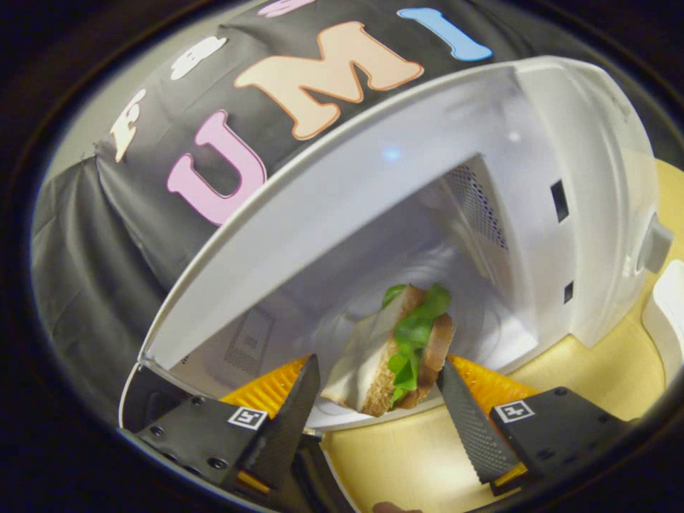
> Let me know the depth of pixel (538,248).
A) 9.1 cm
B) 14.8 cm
A
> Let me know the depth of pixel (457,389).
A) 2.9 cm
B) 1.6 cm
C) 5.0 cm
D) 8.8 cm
D
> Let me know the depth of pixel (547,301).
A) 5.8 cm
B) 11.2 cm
B
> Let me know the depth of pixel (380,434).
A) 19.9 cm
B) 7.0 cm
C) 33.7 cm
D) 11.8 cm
A
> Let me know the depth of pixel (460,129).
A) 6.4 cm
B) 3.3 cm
A
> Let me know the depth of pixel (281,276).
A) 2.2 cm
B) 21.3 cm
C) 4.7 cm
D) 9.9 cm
D
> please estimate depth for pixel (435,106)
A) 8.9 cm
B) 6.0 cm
B
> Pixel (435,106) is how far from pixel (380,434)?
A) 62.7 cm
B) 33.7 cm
B
